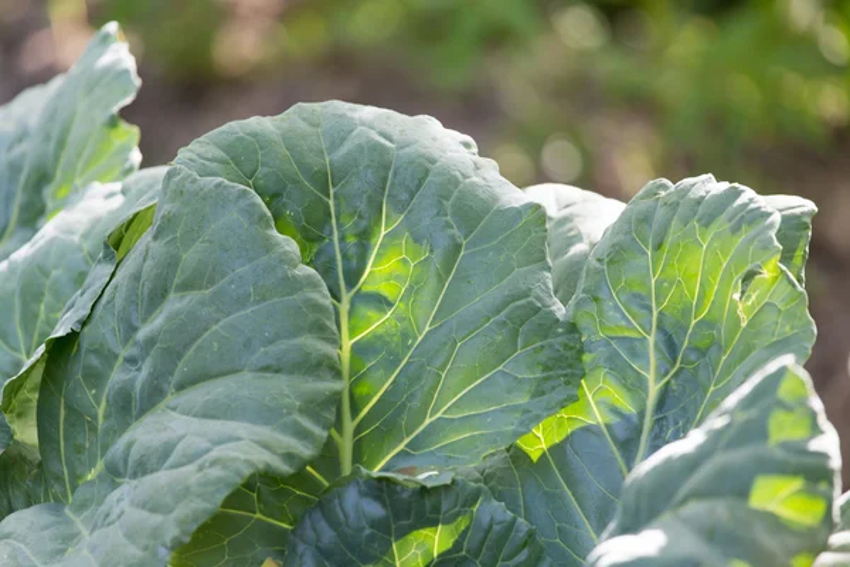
### Tell me the width of the leafy vegetable at <410, 281> in the real world. Reply in plain English.
My estimate is 271 mm.

### Distance between the leaf stem at <346, 390> and the leafy vegetable at <410, 281> please
Reply in plain English.
Roughly 74 mm.

### What's the z-distance of the leaf stem at <346, 390> from the camera? Reply in plain English.
Close to 888 mm.

